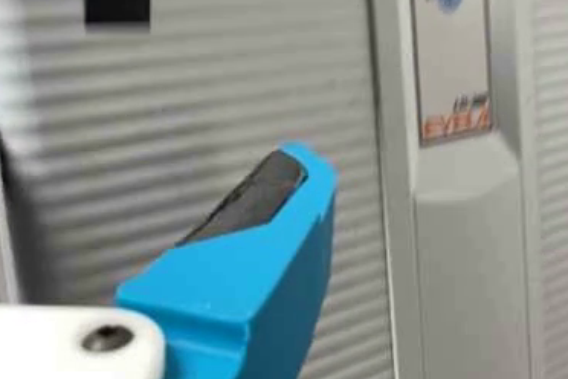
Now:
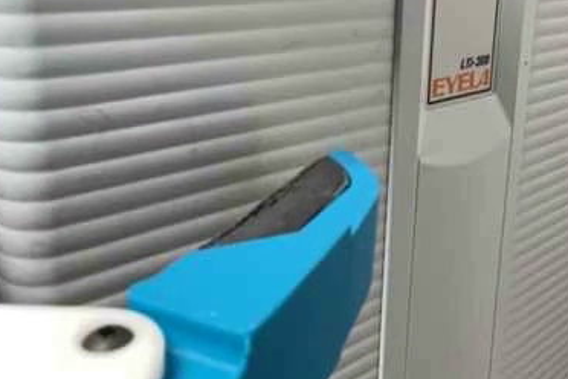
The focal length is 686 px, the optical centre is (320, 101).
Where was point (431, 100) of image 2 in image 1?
[423, 139]
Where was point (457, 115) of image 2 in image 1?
[455, 153]
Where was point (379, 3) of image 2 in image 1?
[354, 55]
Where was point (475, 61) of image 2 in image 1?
[471, 102]
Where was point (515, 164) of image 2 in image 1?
[530, 199]
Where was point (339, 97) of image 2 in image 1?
[322, 140]
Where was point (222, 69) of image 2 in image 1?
[201, 120]
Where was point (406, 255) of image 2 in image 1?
[412, 292]
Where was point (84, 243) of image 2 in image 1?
[86, 272]
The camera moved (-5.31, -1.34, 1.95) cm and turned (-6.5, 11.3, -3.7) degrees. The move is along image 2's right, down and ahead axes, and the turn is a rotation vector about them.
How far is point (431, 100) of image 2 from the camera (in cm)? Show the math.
Match in image 1: (423, 139)
Lens distortion: small
Corrected for the turn = (423, 139) rotated by (6.5, -11.3, 3.7) degrees = (287, 63)
Parallax in x = 287 - 431 = -144 px
Pixels from centre = 287 - 320 = -33 px
Depth = (focal length × move right - pixels from centre × move ahead) / parallax = (686 × (-5.31) - (-33) × 1.95) / (-144) = (-3642.66 - (-64.35)) / (-144) = -3578.31 / (-144) = 24.8 cm
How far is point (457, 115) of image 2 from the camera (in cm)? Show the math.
Match in image 1: (455, 153)
Lens distortion: small
Corrected for the turn = (455, 153) rotated by (6.5, -11.3, 3.7) degrees = (317, 79)
Parallax in x = 317 - 457 = -140 px
Pixels from centre = 317 - 320 = -3 px
Depth = (focal length × move right - pixels from centre × move ahead) / parallax = (686 × (-5.31) - (-3) × 1.95) / (-140) = (-3642.66 - (-5.85)) / (-140) = -3636.81 / (-140) = 26.0 cm
